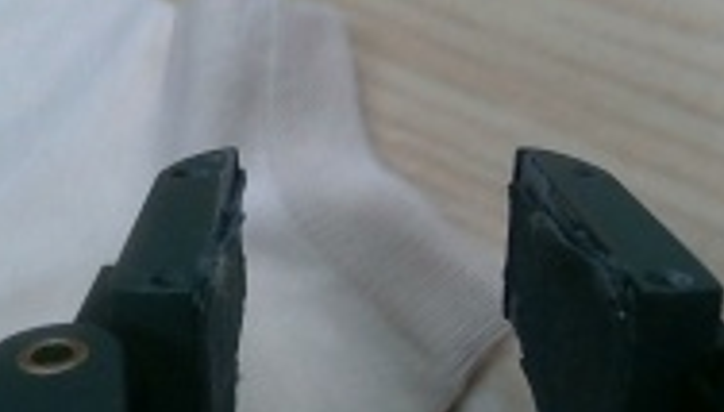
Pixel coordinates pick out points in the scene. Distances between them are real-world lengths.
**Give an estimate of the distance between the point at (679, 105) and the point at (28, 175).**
11.6 cm

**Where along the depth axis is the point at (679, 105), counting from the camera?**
14.6 cm

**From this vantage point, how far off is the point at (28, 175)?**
15.0 cm

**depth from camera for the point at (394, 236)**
12.9 cm

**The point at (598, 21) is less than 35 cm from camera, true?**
Yes

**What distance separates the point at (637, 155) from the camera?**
14.2 cm

